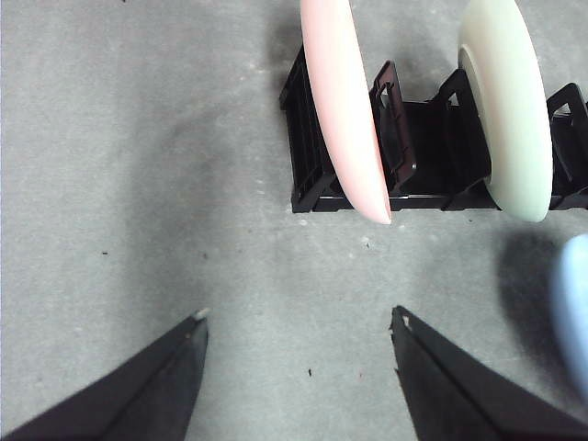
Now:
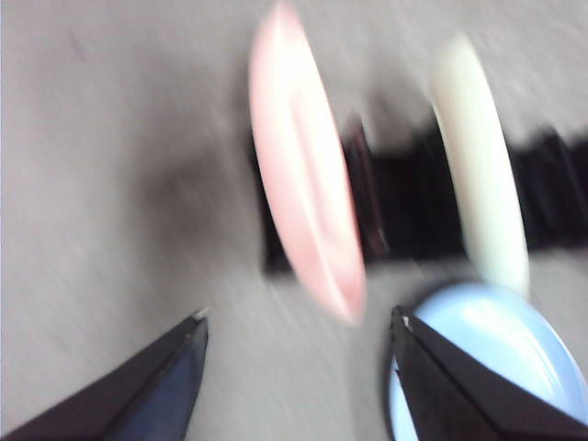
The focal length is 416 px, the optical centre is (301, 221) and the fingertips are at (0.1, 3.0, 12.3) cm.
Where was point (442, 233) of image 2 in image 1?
[469, 181]
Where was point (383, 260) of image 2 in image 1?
[410, 207]
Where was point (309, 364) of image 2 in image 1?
[337, 308]
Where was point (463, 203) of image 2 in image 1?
[494, 144]
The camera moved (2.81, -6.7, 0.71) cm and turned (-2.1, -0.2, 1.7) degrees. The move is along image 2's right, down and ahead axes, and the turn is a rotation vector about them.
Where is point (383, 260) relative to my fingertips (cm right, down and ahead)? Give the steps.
In image 1: (410, 207)
Lens distortion: small
With the camera's turn undone = (410, 207) rotated by (2.1, 0.2, -1.7) degrees = (411, 188)
Disparity in y = 188 - 260 = -72 px
Pixels from centre = 188 - 221 = -33 px
Depth = (focal length * move down - pixels from centre * move ahead) / disparity = (416 * (-6.7) - (-33) * 0.71) / (-72) = (-2787.2 - (-23.43)) / (-72) = -2763.77 / (-72) = 38.4 cm
Right of the camera = (x - centre x) * depth / focal length = (383 - 301) * 38.4 / 416 = 7.6 cm
Down from the camera = (y - centre y) * depth / focal length = (260 - 221) * 38.4 / 416 = 3.6 cm
Offset = (right, down, depth) - fingertips = (7.6, 3.6, 38.4) - (0.1, 3.0, 12.3) = (7.5, 0.6, 26.1) cm
Would closing now pinch that exact spot? no
